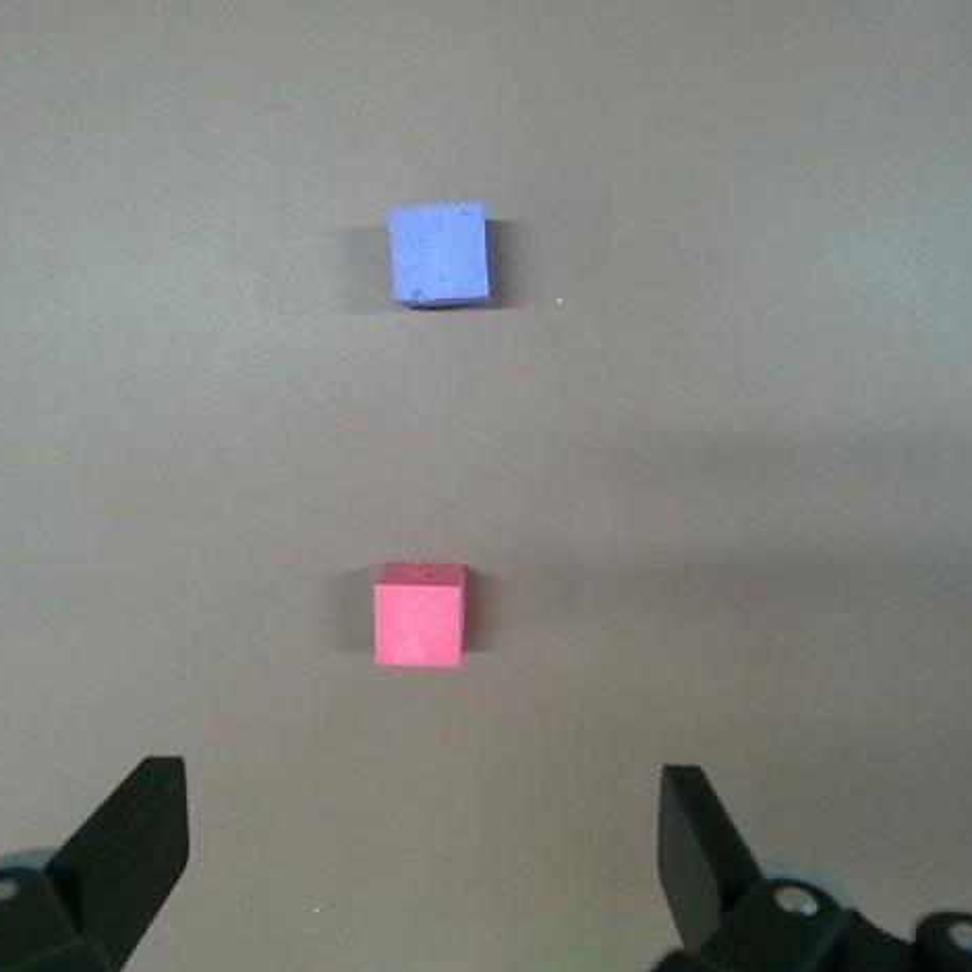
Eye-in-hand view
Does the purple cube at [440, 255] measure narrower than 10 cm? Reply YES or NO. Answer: YES
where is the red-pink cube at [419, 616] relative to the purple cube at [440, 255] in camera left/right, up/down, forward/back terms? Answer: left by 1.6 cm, down by 23.7 cm and forward by 4.5 cm
